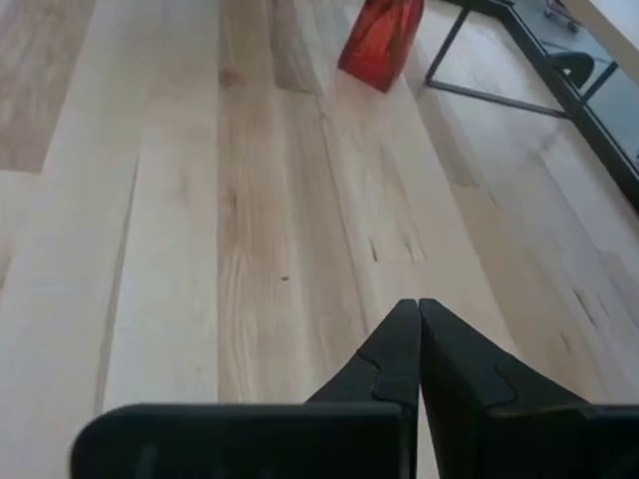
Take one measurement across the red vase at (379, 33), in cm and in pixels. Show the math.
True size ≈ 5.1 cm
Edges: (356, 23), (410, 48)
Apparent size = √((410 − 356)² + (48 − 23)²) = 60 px
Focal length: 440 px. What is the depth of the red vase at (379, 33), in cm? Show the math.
Depth = focal length × true size / apparent size = 440 × 5.1 / 60 = 37.4 cm
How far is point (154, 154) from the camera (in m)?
0.257
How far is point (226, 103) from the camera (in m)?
0.308
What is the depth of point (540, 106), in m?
0.506
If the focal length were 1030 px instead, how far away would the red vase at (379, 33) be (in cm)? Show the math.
Depth = focal length × true size / apparent size = 1030 × 5.1 / 60 = 87.5 cm
